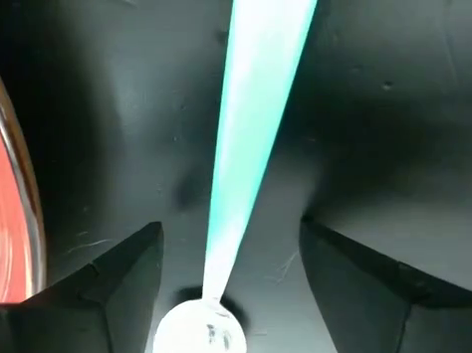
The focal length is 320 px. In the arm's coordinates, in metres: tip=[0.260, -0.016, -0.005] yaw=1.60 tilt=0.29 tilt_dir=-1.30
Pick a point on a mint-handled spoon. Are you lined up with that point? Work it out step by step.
Mint-handled spoon: at (199, 331)
Going straight down, the gripper lands at: (237, 233)
Error right in the picture ≈ -0.014 m
Error up in the picture ≈ -0.051 m
Picture right, in the arm's axes = (cos(yaw), sin(yaw)) = (cos(1.60), sin(1.60)) = (-0.029, 1.000)
Picture up, in the arm's axes = (-sin(yaw), cos(yaw)) = (-1.000, -0.029)
Move = error right × picture right + error up × picture up = -0.014 × (-0.029, 1.000) + (-0.051) × (-1.000, -0.029) = (0.051, -0.013) m
Target = tip + move = (0.260, -0.016) + (0.051, -0.013) = (0.311, -0.029) m
Length of the move = √(0.051² + (-0.013)²) = 0.053 m
Lined up (within 0.02 m)? 0.053 ≥ 0.02, so no
